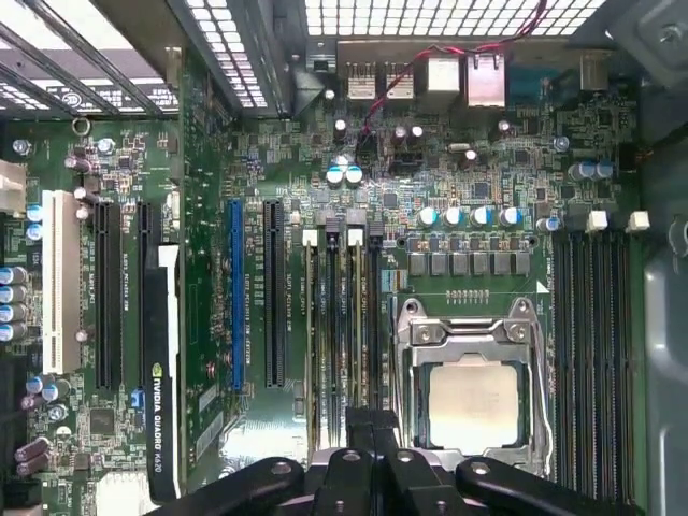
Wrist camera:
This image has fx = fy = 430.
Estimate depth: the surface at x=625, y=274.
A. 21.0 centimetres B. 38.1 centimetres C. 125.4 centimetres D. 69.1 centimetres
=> A
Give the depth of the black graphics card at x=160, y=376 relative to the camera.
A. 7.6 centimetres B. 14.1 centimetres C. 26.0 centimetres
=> B
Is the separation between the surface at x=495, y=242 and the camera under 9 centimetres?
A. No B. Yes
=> A
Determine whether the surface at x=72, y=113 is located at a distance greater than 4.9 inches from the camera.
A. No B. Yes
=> B
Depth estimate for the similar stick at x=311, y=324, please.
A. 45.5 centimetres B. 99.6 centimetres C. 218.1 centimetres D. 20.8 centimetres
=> D
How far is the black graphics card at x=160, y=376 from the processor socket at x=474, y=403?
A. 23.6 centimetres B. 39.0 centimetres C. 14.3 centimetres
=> C
